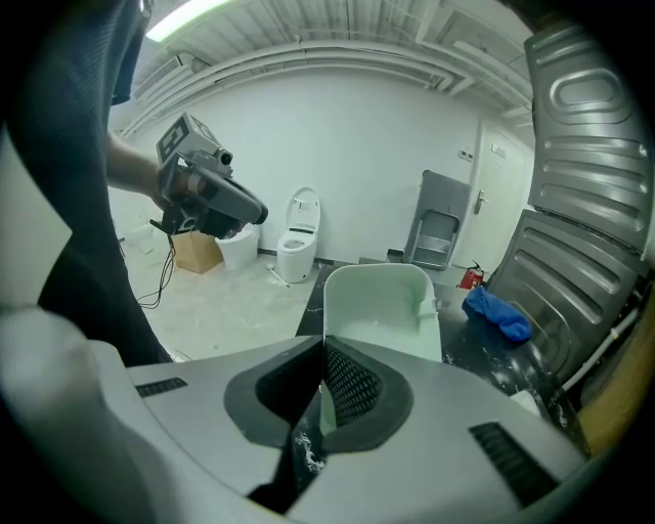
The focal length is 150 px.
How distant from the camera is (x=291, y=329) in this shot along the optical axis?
1175 mm

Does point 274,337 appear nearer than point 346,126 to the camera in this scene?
Yes

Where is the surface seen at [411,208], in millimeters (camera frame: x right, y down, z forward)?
(1040, -636, 1719)

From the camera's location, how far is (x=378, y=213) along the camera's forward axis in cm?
180.1

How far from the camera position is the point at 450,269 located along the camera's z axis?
1.880 metres

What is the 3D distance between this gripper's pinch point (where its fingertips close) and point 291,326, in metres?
1.233

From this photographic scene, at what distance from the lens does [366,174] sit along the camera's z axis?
1630mm

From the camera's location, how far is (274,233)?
6.805ft

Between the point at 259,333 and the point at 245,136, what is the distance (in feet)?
7.516

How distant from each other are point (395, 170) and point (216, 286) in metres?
2.410

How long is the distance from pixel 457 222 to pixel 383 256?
3.461ft

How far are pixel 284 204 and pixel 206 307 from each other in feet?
4.800

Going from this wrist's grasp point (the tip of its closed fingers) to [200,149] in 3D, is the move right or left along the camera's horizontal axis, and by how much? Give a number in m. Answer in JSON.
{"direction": "left", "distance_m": 0.165}

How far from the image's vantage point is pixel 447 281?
154.7 cm

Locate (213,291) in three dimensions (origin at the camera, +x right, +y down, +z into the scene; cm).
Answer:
(-120.5, 33.2, 140.0)

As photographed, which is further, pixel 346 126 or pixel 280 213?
pixel 280 213

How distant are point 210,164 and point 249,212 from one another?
0.108 m

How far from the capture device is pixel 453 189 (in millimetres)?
1405

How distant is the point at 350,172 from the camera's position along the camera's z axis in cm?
164.4

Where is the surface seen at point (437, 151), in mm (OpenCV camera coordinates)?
(1311, -1288, 1390)

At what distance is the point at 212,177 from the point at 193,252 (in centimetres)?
193.8

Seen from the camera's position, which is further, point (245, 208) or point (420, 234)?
point (420, 234)

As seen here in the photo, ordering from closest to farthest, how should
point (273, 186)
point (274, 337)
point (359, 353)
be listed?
point (359, 353) → point (274, 337) → point (273, 186)

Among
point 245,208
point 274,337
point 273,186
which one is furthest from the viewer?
point 273,186

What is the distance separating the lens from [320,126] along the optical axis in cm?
145.4

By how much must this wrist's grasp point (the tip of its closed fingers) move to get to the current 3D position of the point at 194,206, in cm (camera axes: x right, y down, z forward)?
(-17.6, -12.7, 6.2)

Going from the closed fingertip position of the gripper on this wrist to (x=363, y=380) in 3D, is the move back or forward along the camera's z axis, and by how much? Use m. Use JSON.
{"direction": "back", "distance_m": 0.050}
